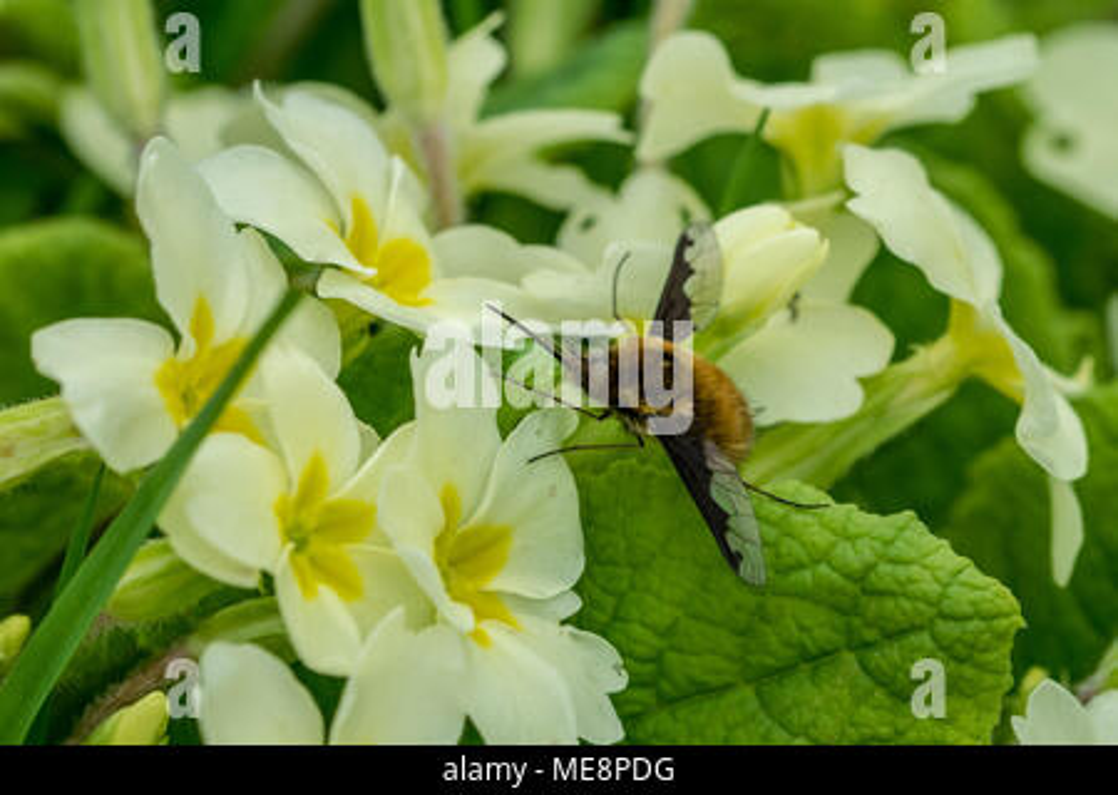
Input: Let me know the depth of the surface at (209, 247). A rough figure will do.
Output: roughly 154 millimetres
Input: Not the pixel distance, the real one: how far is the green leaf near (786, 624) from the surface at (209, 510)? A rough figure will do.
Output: roughly 39 millimetres
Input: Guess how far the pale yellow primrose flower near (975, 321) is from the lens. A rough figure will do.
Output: roughly 183 millimetres
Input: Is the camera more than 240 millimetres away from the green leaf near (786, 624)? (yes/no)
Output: no
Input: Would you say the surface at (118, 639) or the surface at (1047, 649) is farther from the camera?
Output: the surface at (1047, 649)
